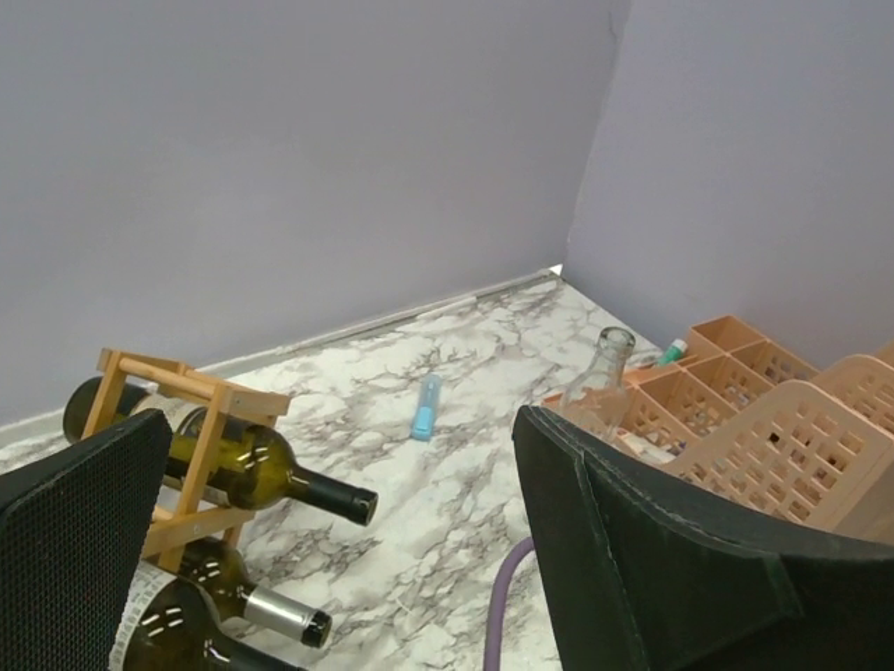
From the camera's view, is my hand to the left of the wine rack at (180, 524)? -> No.
As pictured, are the gripper fingers to the right or the left of the white label at (152, 579)? -> Right.
In reach or out of reach: with a 30 in straight-line reach from the fingertips, is the bottle at (210, 565) within reach? -> Yes.
